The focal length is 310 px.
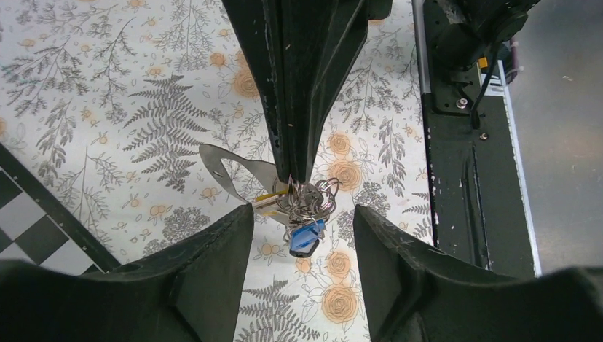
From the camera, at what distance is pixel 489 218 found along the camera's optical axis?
383 mm

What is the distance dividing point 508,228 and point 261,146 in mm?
322

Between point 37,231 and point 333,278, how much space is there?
0.307 metres

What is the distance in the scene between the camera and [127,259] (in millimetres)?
331

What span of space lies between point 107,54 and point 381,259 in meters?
0.453

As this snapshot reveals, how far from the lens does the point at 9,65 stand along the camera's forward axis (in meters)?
0.388

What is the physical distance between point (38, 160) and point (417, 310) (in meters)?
0.437

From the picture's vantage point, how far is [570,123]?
440mm

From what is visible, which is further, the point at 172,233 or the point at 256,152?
the point at 256,152

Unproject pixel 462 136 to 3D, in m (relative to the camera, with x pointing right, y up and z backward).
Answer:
(0.217, 0.046, -0.416)

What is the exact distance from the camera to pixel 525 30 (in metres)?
0.487

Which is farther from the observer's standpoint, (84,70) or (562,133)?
(562,133)

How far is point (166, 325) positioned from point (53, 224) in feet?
1.116

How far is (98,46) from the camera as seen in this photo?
408 millimetres

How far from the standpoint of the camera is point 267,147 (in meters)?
0.386

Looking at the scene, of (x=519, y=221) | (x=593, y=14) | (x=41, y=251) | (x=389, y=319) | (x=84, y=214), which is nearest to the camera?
(x=389, y=319)

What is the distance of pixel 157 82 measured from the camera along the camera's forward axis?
400 mm

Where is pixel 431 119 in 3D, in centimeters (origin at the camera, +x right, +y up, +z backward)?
(17.6, 7.0, -42.1)

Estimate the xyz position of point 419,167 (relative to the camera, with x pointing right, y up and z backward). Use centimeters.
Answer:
(15.0, 0.5, -39.8)

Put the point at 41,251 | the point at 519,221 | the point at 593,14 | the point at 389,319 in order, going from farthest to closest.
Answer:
the point at 593,14 → the point at 519,221 → the point at 41,251 → the point at 389,319

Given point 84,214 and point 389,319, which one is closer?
point 389,319

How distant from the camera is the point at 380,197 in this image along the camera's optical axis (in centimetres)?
38.0

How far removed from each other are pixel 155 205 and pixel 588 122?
59.7 centimetres
